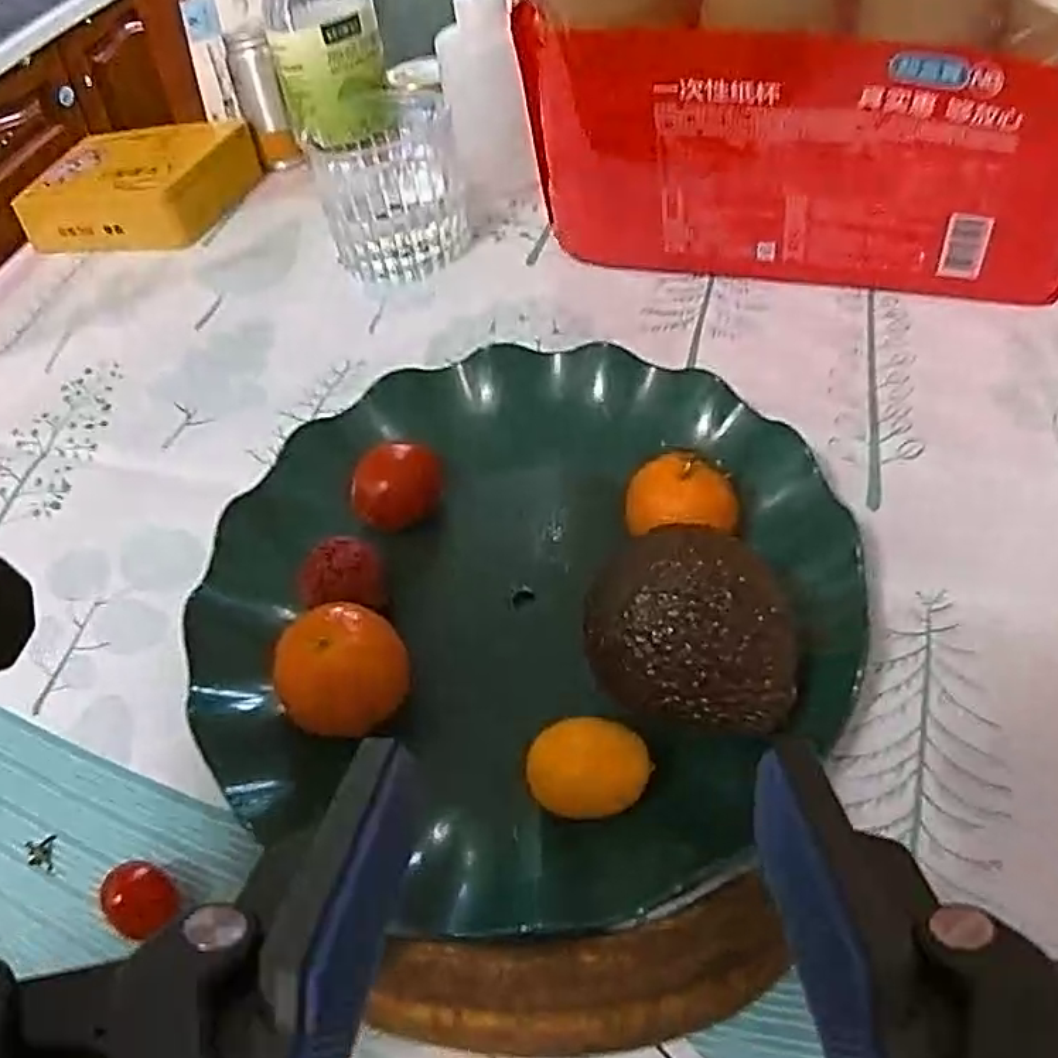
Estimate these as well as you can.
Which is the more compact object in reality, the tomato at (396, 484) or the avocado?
tomato

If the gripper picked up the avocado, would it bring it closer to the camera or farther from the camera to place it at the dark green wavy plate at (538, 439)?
farther

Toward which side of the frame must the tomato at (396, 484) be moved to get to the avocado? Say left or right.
right

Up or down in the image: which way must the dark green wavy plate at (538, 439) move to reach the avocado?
down

